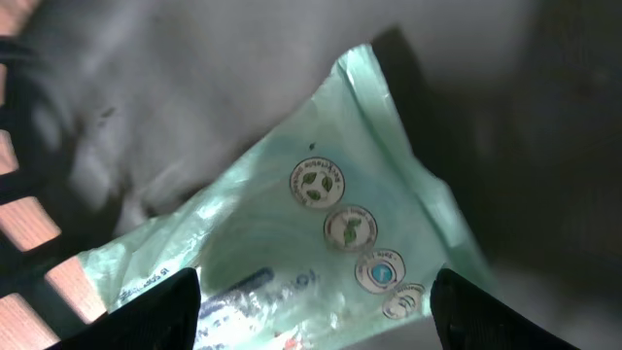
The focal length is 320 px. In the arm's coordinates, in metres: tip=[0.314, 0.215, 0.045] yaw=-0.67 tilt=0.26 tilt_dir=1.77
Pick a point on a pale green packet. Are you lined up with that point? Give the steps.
Pale green packet: pixel (318, 237)
Spot straight below the gripper: (313, 278)
Offset right in the picture ≈ 0.000 m
Offset up in the picture ≈ 0.013 m
Picture right, in the arm's axes = (cos(yaw), sin(yaw)) = (cos(-0.67), sin(-0.67)) = (0.784, -0.621)
Picture up, in the arm's axes = (-sin(yaw), cos(yaw)) = (0.621, 0.784)
Move = offset right × picture right + offset up × picture up = 0.000 × (0.784, -0.621) + 0.013 × (0.621, 0.784) = (0.008, 0.010) m
Target = tip + move = (0.314, 0.215) + (0.008, 0.010) = (0.322, 0.225) m
Distance to move = √(0.008² + 0.010²) = 0.013 m
Lined up (within 0.02 m)? 0.013 < 0.02, so yes
